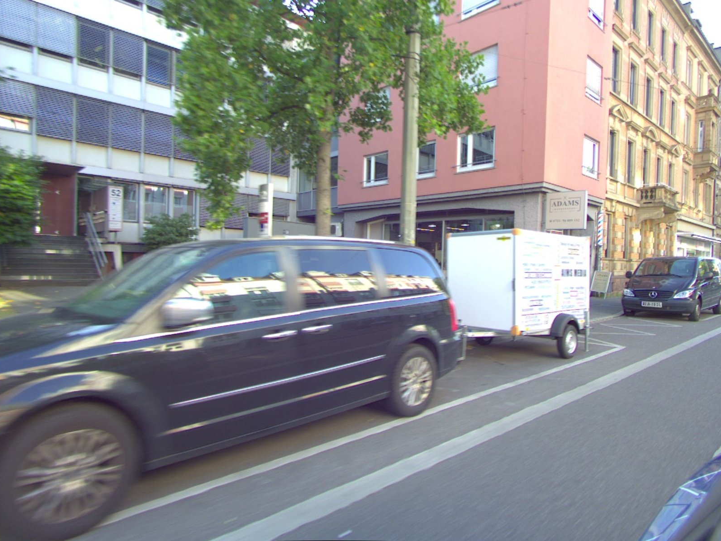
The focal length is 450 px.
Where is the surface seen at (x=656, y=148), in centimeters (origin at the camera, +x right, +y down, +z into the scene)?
(1595, -636, 2514)

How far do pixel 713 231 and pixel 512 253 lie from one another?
37169 millimetres

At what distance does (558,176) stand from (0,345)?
1709 centimetres

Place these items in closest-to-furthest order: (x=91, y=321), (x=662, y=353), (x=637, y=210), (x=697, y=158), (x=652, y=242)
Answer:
1. (x=91, y=321)
2. (x=662, y=353)
3. (x=637, y=210)
4. (x=652, y=242)
5. (x=697, y=158)

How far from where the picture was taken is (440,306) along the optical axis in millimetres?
4880

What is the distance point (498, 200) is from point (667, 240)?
1603 cm

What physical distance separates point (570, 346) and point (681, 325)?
6332 millimetres

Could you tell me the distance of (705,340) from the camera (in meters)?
9.55

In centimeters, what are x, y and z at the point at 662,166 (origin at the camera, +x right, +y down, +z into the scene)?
(1728, -574, 2668)

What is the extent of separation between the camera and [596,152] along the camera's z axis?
19.3 meters

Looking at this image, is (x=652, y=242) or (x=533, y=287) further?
(x=652, y=242)

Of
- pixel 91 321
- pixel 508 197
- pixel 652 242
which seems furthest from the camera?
pixel 652 242

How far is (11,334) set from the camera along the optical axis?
2685 millimetres

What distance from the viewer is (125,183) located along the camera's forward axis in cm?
2158

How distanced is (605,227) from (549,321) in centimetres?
1472

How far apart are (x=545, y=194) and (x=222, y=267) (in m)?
15.4

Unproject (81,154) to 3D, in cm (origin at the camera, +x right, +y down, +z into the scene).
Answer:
(-1252, -502, 1934)

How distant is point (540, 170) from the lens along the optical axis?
52.2ft

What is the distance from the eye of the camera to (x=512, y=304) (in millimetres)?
7041

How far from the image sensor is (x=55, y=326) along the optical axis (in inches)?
113

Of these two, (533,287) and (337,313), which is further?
(533,287)

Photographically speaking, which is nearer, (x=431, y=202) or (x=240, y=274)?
(x=240, y=274)

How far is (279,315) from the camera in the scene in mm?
3401
